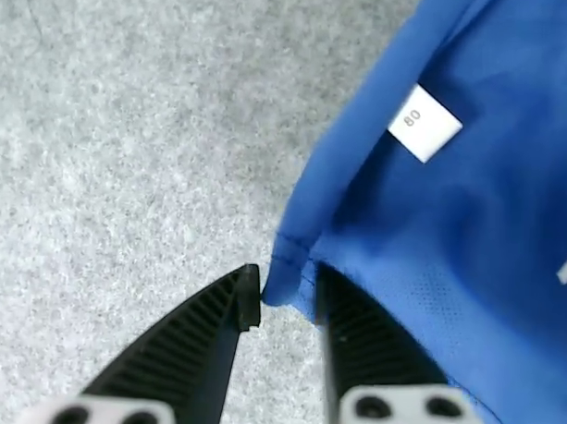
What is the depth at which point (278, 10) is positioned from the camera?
0.135 meters

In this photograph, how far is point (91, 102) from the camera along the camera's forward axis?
0.546 ft

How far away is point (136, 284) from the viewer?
7.04 inches

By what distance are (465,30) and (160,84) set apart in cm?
10.3

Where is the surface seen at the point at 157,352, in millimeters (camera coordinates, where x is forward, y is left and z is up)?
(91, 27, -30)

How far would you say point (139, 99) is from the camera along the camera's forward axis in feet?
0.521

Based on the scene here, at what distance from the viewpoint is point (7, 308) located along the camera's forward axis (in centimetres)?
21.1

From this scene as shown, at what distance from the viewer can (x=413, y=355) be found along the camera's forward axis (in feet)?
0.295

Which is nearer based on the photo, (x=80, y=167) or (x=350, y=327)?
(x=350, y=327)

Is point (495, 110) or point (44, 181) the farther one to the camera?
point (44, 181)

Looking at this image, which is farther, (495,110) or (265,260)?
(265,260)

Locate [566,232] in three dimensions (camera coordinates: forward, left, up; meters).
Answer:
(0.119, -0.079, -0.006)

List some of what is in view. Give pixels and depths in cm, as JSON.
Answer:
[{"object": "shirt", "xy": [451, 228], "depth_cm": 12.4}, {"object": "small white label", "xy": [424, 125], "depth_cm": 12.1}]

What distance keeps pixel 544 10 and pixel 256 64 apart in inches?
3.26

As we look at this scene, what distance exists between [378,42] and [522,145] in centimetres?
5.0

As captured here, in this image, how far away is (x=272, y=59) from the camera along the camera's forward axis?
0.139 meters

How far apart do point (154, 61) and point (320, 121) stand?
6.7 centimetres

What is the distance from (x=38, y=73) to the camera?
0.566 feet
